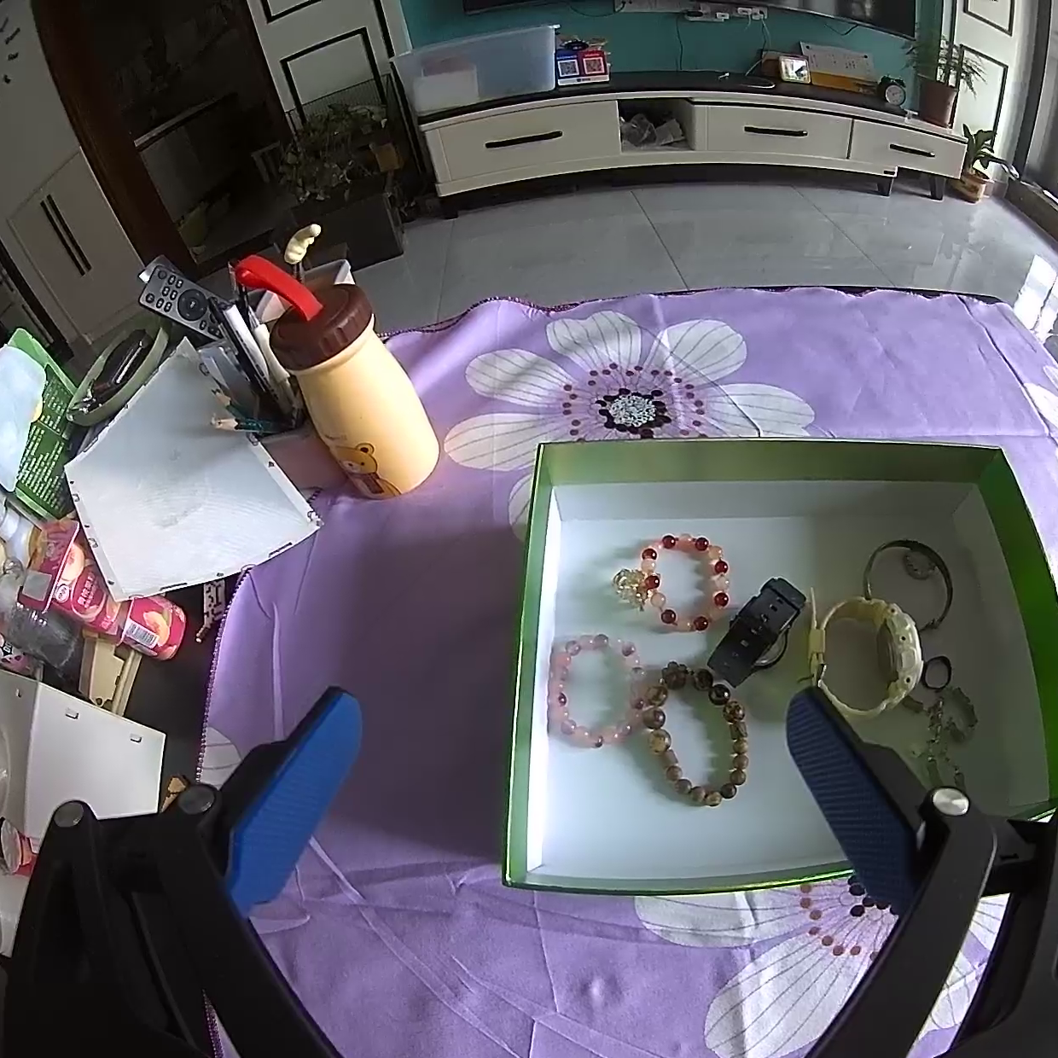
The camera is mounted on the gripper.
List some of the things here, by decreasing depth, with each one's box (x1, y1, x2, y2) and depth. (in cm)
1. white tv cabinet: [417, 72, 967, 212], 123.1 cm
2. gray remote control: [140, 256, 225, 340], 29.9 cm
3. red bead bracelet: [613, 533, 730, 631], 27.9 cm
4. brown bead bracelet: [641, 661, 749, 806], 26.1 cm
5. pink bead bracelet: [548, 634, 645, 747], 25.8 cm
6. pale yellow watch: [809, 597, 922, 718], 21.8 cm
7. black watch: [707, 578, 807, 688], 21.0 cm

